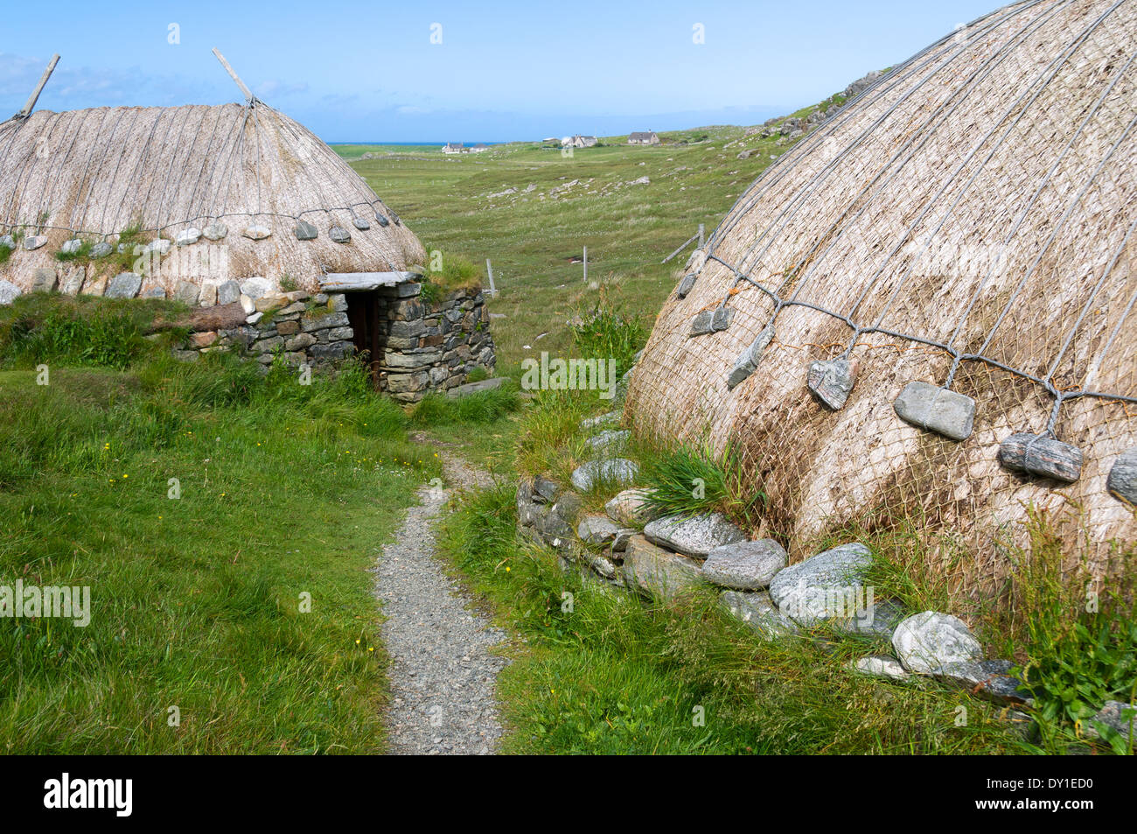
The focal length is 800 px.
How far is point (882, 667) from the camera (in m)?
3.928
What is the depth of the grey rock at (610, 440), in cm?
671.5
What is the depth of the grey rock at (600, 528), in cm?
581.2
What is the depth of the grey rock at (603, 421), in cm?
736.3
